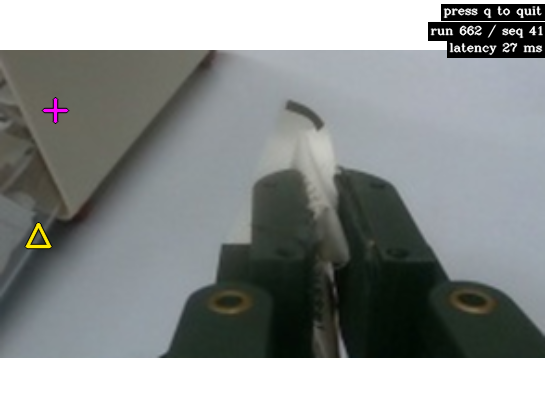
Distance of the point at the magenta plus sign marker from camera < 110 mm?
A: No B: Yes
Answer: A
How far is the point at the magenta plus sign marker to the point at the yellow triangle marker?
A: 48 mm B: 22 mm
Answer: A
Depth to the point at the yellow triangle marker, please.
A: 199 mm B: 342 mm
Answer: A
